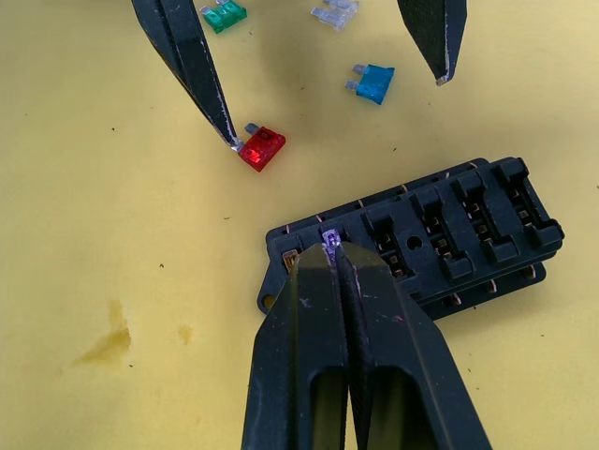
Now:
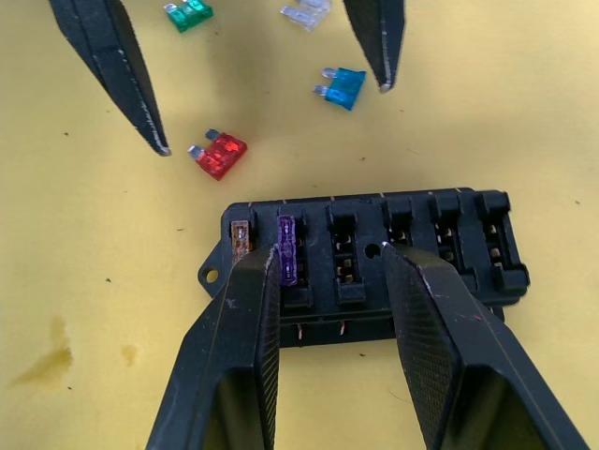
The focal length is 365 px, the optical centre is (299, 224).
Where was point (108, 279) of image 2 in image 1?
[161, 265]
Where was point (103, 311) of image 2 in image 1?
[158, 295]
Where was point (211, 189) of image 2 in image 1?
[252, 180]
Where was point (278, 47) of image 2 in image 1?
[309, 46]
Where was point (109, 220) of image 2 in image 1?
[158, 210]
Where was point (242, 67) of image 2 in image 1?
[276, 65]
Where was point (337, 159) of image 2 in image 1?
[370, 150]
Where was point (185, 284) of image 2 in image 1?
[235, 269]
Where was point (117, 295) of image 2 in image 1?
[170, 280]
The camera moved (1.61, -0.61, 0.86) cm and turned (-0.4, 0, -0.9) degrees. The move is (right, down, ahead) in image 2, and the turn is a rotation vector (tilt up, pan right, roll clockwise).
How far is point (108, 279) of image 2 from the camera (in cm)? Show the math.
Match in image 1: (161, 265)
Lens distortion: small
Without the rotation = (161, 265) rotated by (0.4, 0, 0.9) degrees = (160, 260)
Parallax in x = 160 - 108 = 52 px
Pixels from centre = 160 - 299 = -139 px
Depth = (focal length * move right - pixels from centre * move ahead) / parallax = (365 * 1.61 - (-139) * 0.86) / 52 = (587.65 - (-119.54)) / 52 = 707.19 / 52 = 13.6 cm
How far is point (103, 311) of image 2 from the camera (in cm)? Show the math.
Match in image 1: (158, 295)
Lens distortion: small
Without the rotation = (158, 295) rotated by (0.4, 0, 0.9) degrees = (157, 290)
Parallax in x = 157 - 103 = 54 px
Pixels from centre = 157 - 299 = -142 px
Depth = (focal length * move right - pixels from centre * move ahead) / parallax = (365 * 1.61 - (-142) * 0.86) / 54 = (587.65 - (-122.12)) / 54 = 709.77 / 54 = 13.1 cm
